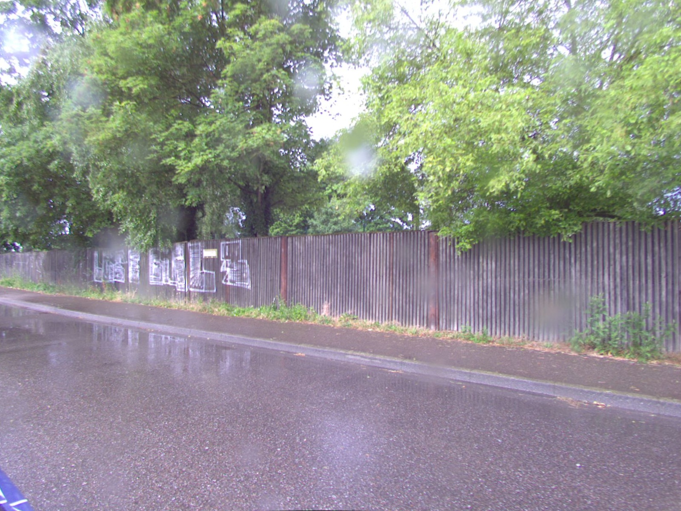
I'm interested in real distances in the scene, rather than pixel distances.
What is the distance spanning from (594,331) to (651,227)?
177 cm

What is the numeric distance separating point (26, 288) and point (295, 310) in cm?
1840

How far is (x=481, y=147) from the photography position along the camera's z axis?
19.4 feet

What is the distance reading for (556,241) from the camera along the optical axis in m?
7.55

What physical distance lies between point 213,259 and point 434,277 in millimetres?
6768

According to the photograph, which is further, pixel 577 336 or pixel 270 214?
pixel 270 214

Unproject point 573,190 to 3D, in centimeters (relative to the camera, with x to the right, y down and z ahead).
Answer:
(379, -103, 711)

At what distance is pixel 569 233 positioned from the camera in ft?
24.4

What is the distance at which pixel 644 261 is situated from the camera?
685 centimetres

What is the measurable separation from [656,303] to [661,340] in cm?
53

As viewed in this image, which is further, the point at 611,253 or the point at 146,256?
the point at 146,256

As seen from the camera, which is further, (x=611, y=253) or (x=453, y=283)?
(x=453, y=283)

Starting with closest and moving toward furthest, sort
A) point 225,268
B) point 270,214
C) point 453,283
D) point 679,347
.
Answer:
1. point 679,347
2. point 453,283
3. point 225,268
4. point 270,214

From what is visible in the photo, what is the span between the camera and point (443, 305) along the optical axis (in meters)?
8.63

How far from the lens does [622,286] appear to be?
699cm

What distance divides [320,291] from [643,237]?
6.32 meters

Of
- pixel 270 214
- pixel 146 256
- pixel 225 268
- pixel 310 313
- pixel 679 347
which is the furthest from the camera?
pixel 146 256

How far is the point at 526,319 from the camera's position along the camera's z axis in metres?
7.72

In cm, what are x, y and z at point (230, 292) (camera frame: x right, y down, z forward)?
(-315, 102, 1198)

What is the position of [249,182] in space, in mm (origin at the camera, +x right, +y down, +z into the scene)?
(-2787, -2166, 12873)

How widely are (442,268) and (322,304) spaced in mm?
3033

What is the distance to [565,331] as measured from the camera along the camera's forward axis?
7.37 metres

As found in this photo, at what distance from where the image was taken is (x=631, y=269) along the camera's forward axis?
6932 millimetres
